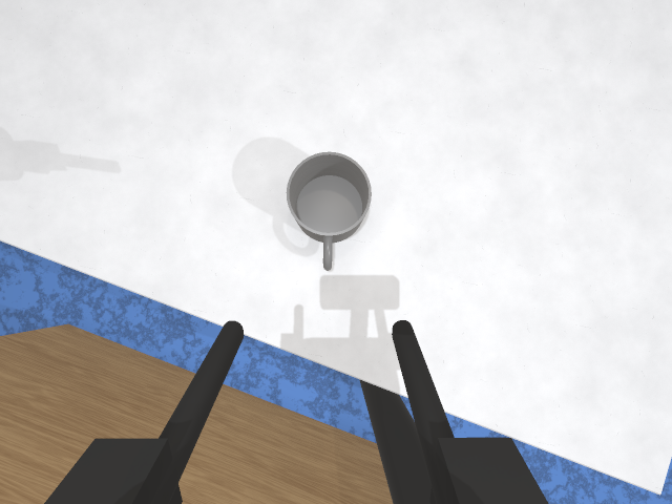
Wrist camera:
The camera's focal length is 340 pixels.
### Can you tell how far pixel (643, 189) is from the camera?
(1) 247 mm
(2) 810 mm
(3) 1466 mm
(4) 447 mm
4

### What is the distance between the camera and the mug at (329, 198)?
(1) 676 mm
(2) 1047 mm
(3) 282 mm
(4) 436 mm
4

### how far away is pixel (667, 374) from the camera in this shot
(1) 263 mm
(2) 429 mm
2

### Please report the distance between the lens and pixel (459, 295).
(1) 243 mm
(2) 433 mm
2

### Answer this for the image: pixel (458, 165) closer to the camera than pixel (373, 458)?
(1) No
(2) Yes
2

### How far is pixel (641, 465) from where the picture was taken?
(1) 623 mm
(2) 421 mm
2

